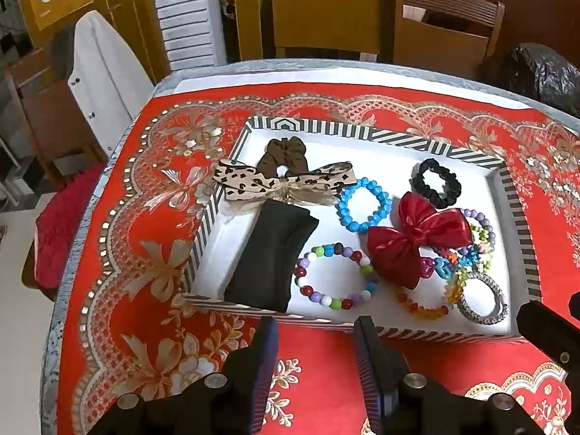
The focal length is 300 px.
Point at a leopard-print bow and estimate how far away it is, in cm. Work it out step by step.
Position in the image: (245, 186)
Endpoints: (219, 183), (343, 186)
Span in pixels = √((343 - 219)² + (186 - 183)²) = 124 px
True span ≈ 12.4 cm
Depth = focal length × true span / span in pixels = 300 × 12.4 / 124 = 30.0 cm
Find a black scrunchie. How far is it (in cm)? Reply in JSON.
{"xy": [438, 200], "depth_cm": 30.2}
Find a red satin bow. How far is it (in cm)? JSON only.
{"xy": [393, 250], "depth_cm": 26.6}
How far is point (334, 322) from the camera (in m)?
0.214
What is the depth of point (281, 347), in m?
0.237
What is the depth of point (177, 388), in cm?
21.2
